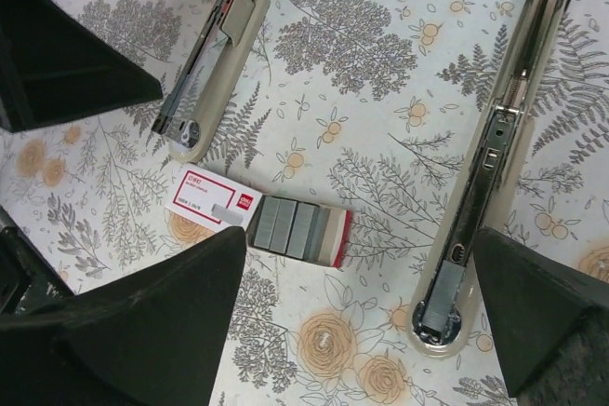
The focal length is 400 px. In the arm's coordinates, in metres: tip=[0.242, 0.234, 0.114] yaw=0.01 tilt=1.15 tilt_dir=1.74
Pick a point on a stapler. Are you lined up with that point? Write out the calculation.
Stapler: at (445, 299)
Where the gripper would land if it went straight down: (419, 257)
Error right in the picture ≈ 0.019 m
Error up in the picture ≈ -0.024 m
Picture right, in the arm's axes = (cos(yaw), sin(yaw)) = (cos(0.01), sin(0.01)) = (1.000, 0.010)
Picture up, in the arm's axes = (-sin(yaw), cos(yaw)) = (-0.010, 1.000)
Move = error right × picture right + error up × picture up = 0.019 × (1.000, 0.010) + (-0.024) × (-0.010, 1.000) = (0.019, -0.024) m
New position = tip + move = (0.242, 0.234) + (0.019, -0.024) = (0.261, 0.210) m
Distance to move = √(0.019² + (-0.024)²) = 0.031 m
Lined up (within 0.02 m)? 0.031 ≥ 0.02, so no
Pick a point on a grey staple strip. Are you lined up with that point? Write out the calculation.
Grey staple strip: at (284, 220)
Where the gripper would land if it went straight down: (419, 257)
Error right in the picture ≈ -0.091 m
Error up in the picture ≈ 0.027 m
Picture right, in the arm's axes = (cos(yaw), sin(yaw)) = (cos(0.01), sin(0.01)) = (1.000, 0.010)
Picture up, in the arm's axes = (-sin(yaw), cos(yaw)) = (-0.010, 1.000)
Move = error right × picture right + error up × picture up = -0.091 × (1.000, 0.010) + 0.027 × (-0.010, 1.000) = (-0.091, 0.026) m
New position = tip + move = (0.242, 0.234) + (-0.091, 0.026) = (0.151, 0.260) m
Distance to move = √((-0.091)² + 0.026²) = 0.095 m
Lined up (within 0.02 m)? 0.095 ≥ 0.02, so no
